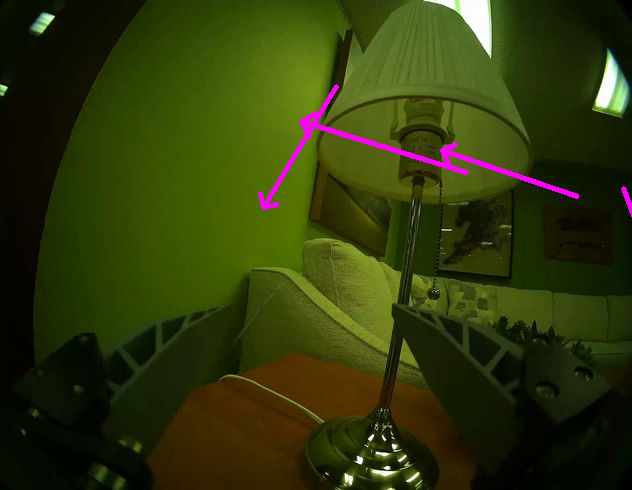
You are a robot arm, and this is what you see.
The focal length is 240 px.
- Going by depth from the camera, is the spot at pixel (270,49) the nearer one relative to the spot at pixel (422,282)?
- Yes
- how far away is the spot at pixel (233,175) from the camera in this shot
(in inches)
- Approximately 29.0 in
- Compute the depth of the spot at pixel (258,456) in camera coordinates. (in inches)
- Approximately 8.9 in
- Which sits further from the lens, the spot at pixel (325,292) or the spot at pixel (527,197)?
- The spot at pixel (527,197)
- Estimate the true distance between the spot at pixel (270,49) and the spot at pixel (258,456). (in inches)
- Approximately 45.5 in
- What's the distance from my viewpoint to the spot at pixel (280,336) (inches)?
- Approximately 26.7 in
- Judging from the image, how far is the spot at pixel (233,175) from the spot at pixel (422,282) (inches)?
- Approximately 61.4 in
